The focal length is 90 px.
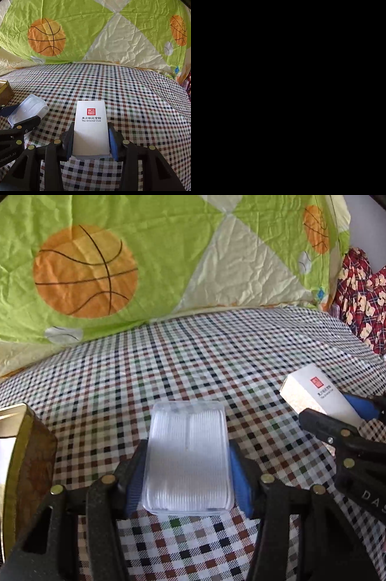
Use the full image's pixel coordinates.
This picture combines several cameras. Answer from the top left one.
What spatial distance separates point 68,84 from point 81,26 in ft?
0.63

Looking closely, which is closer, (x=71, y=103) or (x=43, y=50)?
(x=71, y=103)

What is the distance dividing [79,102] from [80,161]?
0.282ft

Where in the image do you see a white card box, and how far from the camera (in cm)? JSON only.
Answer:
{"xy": [91, 114], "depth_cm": 11.1}

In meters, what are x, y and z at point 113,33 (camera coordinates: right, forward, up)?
(0.061, 0.241, 0.203)

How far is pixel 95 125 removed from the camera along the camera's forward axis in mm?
101

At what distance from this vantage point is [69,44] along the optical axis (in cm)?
26.0

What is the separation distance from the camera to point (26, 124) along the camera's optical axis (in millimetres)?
93

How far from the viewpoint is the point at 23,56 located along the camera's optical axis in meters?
0.27

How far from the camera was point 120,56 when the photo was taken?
0.30 meters

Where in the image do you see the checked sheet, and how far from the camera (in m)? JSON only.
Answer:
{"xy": [134, 95], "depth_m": 0.213}

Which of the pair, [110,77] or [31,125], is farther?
[110,77]

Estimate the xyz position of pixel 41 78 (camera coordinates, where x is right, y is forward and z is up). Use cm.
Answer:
(-17.8, 25.7, 6.0)

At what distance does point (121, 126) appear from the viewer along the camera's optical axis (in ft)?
0.48

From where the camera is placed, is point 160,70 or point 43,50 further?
point 160,70

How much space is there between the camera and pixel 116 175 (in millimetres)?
85

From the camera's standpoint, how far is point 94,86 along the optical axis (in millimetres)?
232

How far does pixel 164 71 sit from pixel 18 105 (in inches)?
20.34

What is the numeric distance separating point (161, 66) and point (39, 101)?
1.463ft
